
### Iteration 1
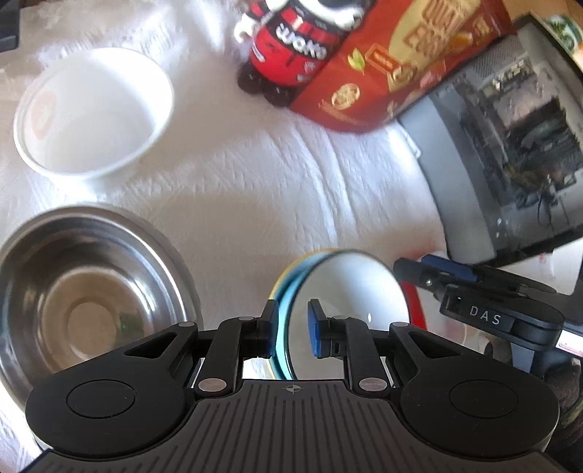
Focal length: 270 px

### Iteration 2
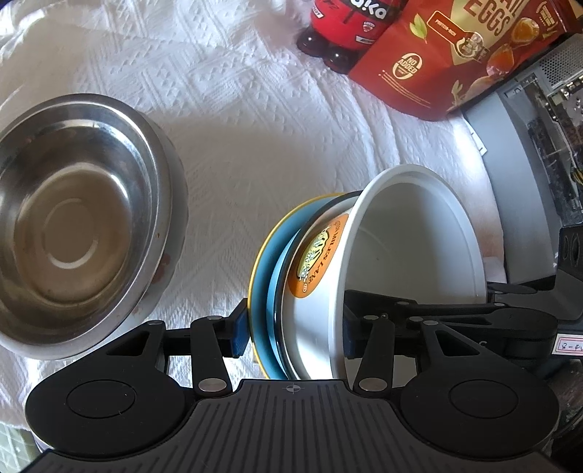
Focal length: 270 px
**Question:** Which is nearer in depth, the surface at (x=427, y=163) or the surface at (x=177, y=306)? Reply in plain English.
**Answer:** The nearer to the camera, of the surface at (x=427, y=163) and the surface at (x=177, y=306), is the surface at (x=177, y=306).

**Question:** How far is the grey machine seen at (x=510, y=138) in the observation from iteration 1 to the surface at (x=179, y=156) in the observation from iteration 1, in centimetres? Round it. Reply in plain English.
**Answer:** Measured in 3D, the distance from the grey machine seen at (x=510, y=138) in the observation from iteration 1 to the surface at (x=179, y=156) in the observation from iteration 1 is 48 cm.

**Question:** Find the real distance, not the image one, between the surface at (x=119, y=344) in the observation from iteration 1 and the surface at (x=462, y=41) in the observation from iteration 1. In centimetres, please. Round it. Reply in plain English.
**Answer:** The distance from the surface at (x=119, y=344) in the observation from iteration 1 to the surface at (x=462, y=41) in the observation from iteration 1 is 56 cm.

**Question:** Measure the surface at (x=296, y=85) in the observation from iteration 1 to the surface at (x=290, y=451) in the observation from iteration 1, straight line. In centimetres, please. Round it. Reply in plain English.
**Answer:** The surface at (x=296, y=85) in the observation from iteration 1 and the surface at (x=290, y=451) in the observation from iteration 1 sit about 37 cm from each other.

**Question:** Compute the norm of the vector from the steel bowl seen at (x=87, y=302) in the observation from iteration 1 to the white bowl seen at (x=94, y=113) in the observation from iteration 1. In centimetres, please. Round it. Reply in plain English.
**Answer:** The segment joining the steel bowl seen at (x=87, y=302) in the observation from iteration 1 and the white bowl seen at (x=94, y=113) in the observation from iteration 1 has a length of 20 cm.

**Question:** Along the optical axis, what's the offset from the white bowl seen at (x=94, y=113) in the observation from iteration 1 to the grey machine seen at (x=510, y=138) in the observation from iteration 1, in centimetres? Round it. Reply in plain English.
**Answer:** Compared with the white bowl seen at (x=94, y=113) in the observation from iteration 1, the grey machine seen at (x=510, y=138) in the observation from iteration 1 is farther from the lens by 11 cm.

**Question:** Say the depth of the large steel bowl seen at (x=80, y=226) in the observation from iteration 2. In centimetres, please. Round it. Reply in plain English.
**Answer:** The photo places the large steel bowl seen at (x=80, y=226) in the observation from iteration 2 at a depth of 16 cm.

